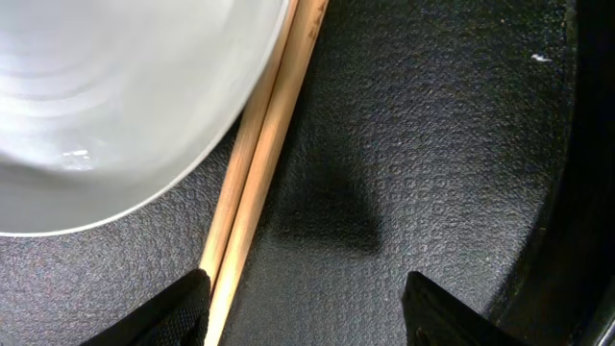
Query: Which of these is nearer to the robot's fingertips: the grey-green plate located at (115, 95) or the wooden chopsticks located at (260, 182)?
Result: The wooden chopsticks
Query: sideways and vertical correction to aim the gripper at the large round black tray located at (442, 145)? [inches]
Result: Right: 1.8 inches, up: 1.4 inches
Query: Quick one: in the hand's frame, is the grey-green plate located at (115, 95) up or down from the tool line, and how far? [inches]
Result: Up: 2.0 inches
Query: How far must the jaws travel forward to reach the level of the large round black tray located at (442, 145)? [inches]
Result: 1.0 inches
